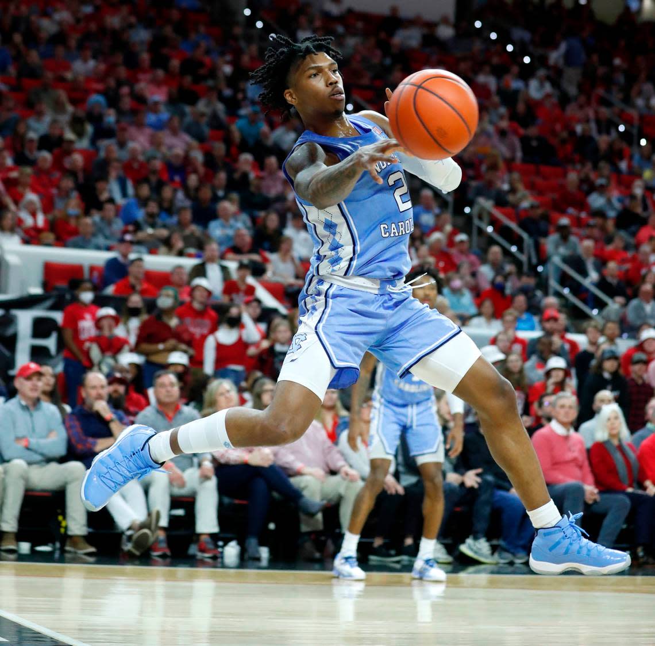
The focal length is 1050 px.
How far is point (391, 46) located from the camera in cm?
1975

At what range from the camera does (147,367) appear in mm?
9594

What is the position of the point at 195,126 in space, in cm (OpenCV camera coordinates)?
(-186, -278, 1486)

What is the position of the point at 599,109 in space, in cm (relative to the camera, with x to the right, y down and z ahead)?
(511, -401, 1975)

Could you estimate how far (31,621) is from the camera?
158 inches

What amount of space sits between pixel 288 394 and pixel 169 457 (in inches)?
29.3

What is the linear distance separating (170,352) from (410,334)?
5558mm

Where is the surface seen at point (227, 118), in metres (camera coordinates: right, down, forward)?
(-1.48, -3.01, 15.48)

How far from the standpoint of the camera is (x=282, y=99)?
457 centimetres

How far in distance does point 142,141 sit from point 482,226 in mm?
5182

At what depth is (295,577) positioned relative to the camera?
258 inches

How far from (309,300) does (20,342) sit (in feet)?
19.1

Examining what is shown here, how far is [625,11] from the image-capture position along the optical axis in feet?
77.1

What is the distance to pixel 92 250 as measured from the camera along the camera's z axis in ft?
37.4

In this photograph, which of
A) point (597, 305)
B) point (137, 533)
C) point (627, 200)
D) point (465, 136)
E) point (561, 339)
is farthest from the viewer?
point (627, 200)

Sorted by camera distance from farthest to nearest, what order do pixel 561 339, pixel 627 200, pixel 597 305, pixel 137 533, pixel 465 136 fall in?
pixel 627 200 → pixel 597 305 → pixel 561 339 → pixel 137 533 → pixel 465 136

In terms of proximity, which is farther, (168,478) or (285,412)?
(168,478)

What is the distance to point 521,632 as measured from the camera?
4215 millimetres

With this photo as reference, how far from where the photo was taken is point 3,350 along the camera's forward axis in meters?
9.20

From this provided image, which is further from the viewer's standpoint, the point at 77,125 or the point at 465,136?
the point at 77,125

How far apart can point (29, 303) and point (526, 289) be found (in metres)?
6.50

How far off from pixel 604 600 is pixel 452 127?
298cm
